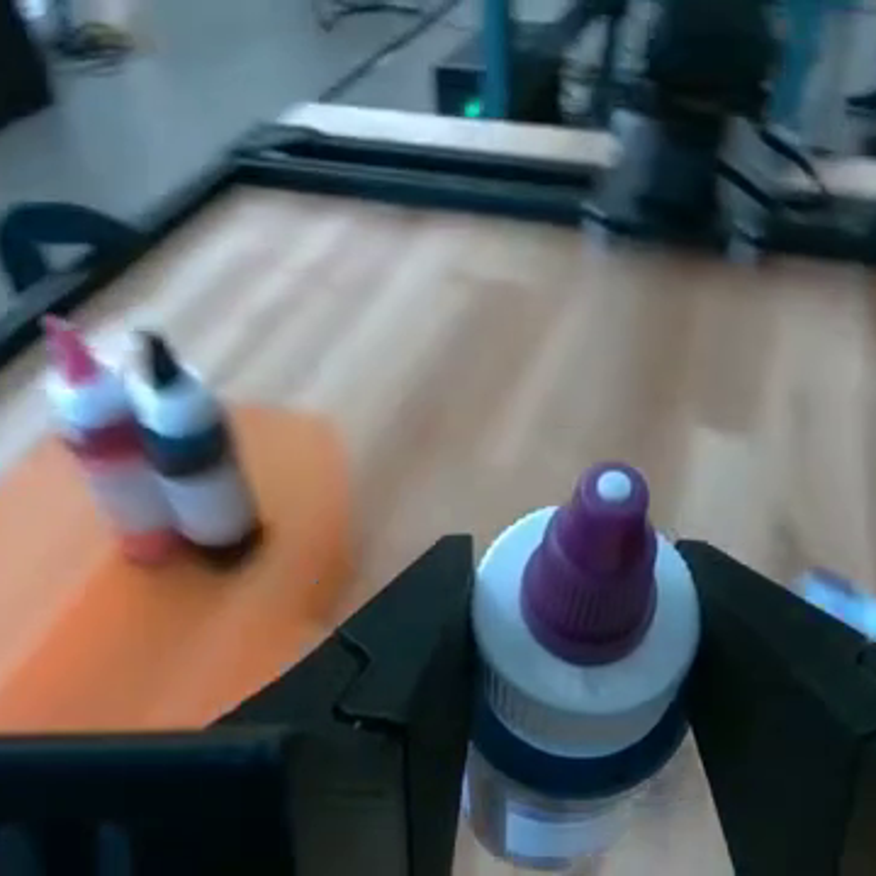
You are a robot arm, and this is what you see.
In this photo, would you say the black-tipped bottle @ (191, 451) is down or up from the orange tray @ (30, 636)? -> Up.
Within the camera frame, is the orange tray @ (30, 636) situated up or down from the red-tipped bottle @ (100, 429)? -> Down.
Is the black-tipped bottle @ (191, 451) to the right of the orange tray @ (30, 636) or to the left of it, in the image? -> Right.
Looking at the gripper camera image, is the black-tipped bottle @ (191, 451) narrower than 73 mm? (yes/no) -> Yes.
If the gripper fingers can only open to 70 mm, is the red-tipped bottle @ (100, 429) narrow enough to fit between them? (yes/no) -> Yes.
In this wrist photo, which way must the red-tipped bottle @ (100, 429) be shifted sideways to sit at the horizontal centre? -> Right.
